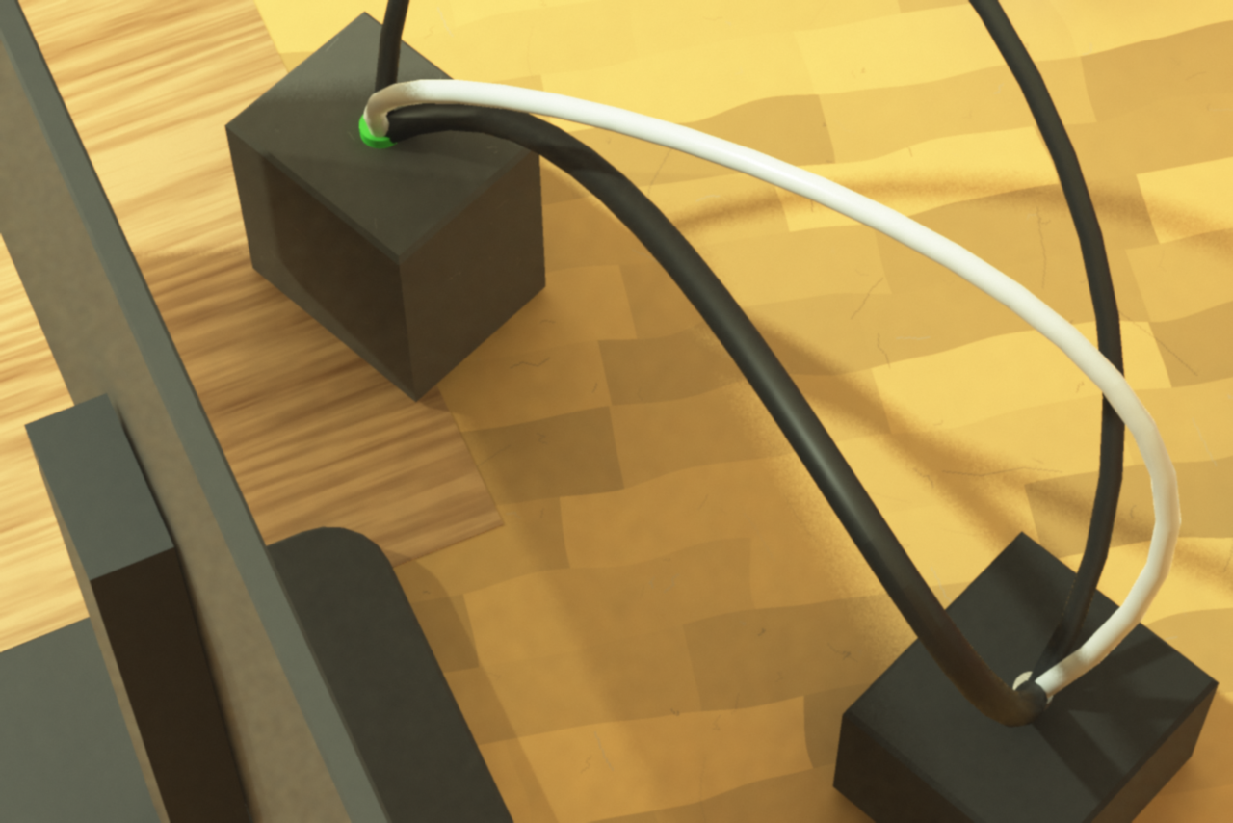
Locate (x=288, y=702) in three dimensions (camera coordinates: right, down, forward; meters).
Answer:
(-0.075, 0.066, 0.696)

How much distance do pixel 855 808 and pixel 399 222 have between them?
0.271 metres

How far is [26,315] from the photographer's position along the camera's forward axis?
1222 mm

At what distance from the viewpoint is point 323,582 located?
114.8 centimetres

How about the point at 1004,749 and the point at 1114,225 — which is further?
the point at 1114,225

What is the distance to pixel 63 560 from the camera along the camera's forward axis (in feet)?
3.823

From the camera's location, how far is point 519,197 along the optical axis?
115.6 centimetres

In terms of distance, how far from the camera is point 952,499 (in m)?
1.177

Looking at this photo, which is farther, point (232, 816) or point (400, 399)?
point (400, 399)

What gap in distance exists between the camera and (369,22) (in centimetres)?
116.9

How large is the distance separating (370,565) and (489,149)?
16.2 centimetres

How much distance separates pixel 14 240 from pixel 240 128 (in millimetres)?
112

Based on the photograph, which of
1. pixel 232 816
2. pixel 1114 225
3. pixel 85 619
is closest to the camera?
pixel 232 816

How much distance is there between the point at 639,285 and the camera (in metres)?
1.228

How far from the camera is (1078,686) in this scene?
1063mm

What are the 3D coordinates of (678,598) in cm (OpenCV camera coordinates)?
(2.3, 7.1, 115.6)

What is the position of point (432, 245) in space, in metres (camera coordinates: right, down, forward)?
(-0.067, -0.061, 1.125)

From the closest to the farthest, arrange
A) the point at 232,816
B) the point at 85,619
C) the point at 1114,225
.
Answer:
the point at 232,816 → the point at 85,619 → the point at 1114,225

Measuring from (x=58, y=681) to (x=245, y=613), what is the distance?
0.429 m

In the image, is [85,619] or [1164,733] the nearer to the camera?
[1164,733]

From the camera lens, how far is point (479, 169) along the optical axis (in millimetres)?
1133

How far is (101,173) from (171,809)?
1.183ft

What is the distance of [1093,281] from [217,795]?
0.328m
